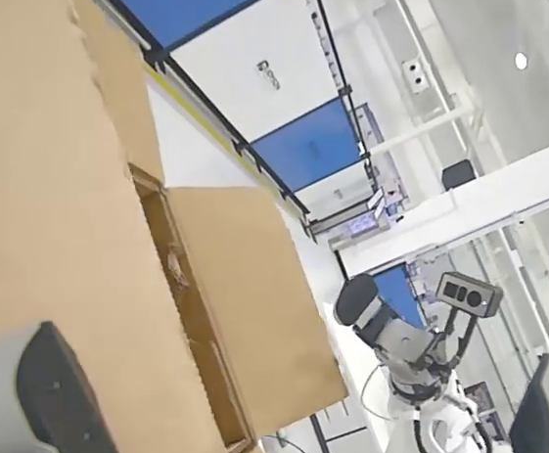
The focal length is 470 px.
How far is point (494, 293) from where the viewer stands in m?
0.48

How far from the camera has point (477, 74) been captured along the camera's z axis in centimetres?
647.4

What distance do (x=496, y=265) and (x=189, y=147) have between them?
548.9 centimetres

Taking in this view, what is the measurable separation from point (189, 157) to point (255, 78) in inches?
36.31

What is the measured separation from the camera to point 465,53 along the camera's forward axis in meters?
6.54

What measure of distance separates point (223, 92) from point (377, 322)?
3.41 m

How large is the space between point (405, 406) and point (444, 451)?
6.5 centimetres

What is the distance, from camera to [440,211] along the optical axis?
18.895 feet

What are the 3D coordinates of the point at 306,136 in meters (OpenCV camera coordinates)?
(0.300, -0.792, 4.479)

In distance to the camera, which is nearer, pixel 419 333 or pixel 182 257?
pixel 182 257

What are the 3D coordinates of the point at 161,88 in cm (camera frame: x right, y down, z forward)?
(-69.3, -83.7, 317.8)

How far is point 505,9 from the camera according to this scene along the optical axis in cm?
653.9

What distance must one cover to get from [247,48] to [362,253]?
3538 mm

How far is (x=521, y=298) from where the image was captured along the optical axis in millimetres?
6685

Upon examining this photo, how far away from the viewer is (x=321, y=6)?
3.33 meters

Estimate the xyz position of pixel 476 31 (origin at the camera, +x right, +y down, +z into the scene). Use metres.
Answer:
(2.645, -2.536, 6.586)

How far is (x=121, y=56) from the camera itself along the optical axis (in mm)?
427

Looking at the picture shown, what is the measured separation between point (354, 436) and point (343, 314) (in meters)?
2.75

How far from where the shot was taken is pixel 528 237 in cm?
670.6
